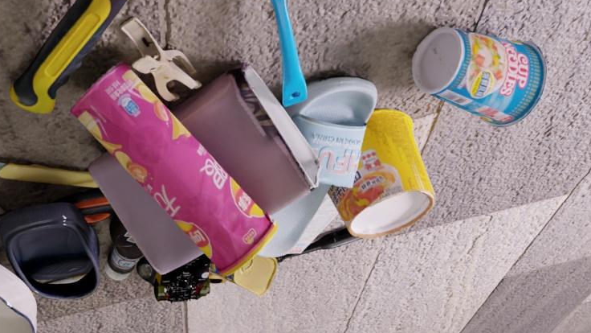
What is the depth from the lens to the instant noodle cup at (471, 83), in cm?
78.1
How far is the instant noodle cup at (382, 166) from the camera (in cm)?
89.5
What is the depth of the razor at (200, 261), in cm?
103.9
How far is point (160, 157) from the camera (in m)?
0.65
